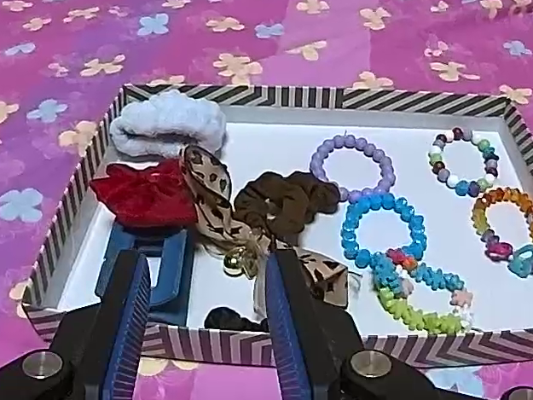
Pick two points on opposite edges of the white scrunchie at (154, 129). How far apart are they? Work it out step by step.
Physical span ≈ 8.6 cm
Opposite edges: (112, 123), (225, 123)
Apparent span = 225 − 112 = 113 px
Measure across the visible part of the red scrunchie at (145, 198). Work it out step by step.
Physical span ≈ 5.5 cm
Opposite edges: (99, 201), (188, 191)
Apparent span = √((188 − 99)² + (201 − 191)²) = 90 px
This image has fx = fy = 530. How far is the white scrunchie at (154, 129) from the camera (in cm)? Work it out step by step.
Depth = focal length × physical span / apparent span = 530 × 8.6 / 113 = 40.3 cm
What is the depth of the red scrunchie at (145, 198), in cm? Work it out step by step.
Depth = focal length × physical span / apparent span = 530 × 5.5 / 90 = 32.4 cm
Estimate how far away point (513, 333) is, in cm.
22.0
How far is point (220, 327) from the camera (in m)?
0.25
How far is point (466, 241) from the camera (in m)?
0.32
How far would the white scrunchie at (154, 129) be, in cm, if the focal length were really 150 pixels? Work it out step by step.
Depth = focal length × physical span / apparent span = 150 × 8.6 / 113 = 11.4 cm
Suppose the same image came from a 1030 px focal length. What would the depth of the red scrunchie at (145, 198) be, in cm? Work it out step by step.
Depth = focal length × physical span / apparent span = 1030 × 5.5 / 90 = 62.9 cm
